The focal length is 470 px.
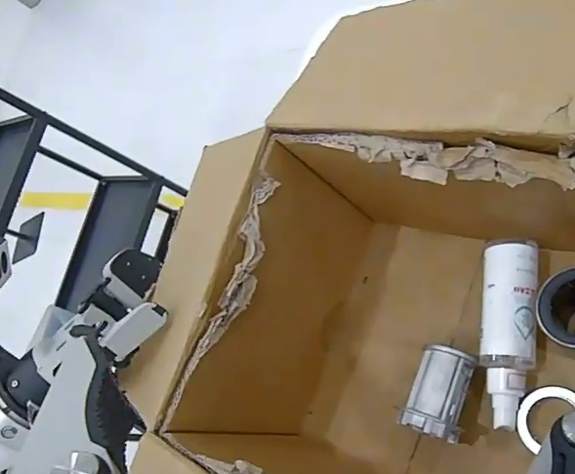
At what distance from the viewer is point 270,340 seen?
0.373m

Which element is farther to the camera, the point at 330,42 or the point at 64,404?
the point at 330,42

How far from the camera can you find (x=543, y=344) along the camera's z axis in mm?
315

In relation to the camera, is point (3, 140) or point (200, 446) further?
point (3, 140)

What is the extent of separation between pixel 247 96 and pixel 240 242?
5.537 feet

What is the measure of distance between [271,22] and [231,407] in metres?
1.938

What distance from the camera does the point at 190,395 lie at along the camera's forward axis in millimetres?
331

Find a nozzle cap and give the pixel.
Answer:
(506,397)

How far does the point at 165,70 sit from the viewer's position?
8.084 feet

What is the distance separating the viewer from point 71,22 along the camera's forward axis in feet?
11.904

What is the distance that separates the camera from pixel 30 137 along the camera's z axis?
1.178 m

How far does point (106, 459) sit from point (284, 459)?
0.924 feet

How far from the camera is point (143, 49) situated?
2.700 meters

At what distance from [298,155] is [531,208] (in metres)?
0.169

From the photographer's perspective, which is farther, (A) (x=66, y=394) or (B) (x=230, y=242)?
(B) (x=230, y=242)

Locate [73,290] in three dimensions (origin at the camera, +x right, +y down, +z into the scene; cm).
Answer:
(-61.4, 16.0, 144.8)

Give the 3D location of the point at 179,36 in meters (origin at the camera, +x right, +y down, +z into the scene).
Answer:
(-0.530, -0.963, 2.501)

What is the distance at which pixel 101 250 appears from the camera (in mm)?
1435
